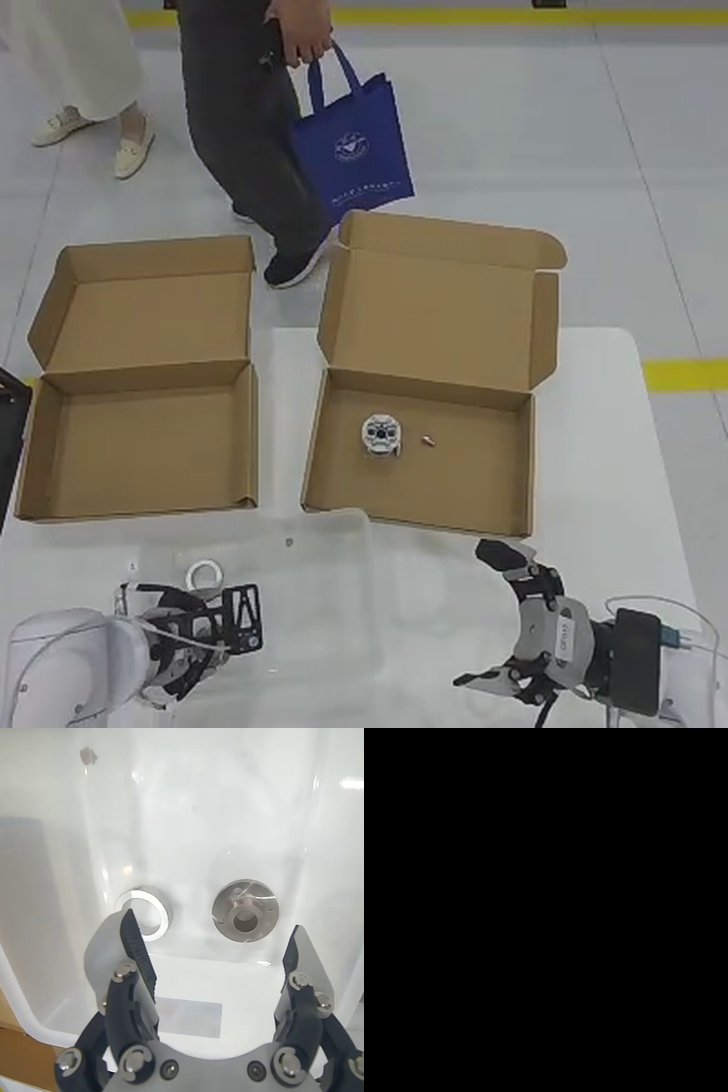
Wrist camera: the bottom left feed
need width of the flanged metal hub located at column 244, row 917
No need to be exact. 6 centimeters
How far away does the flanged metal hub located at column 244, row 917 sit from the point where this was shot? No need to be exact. 18 centimeters
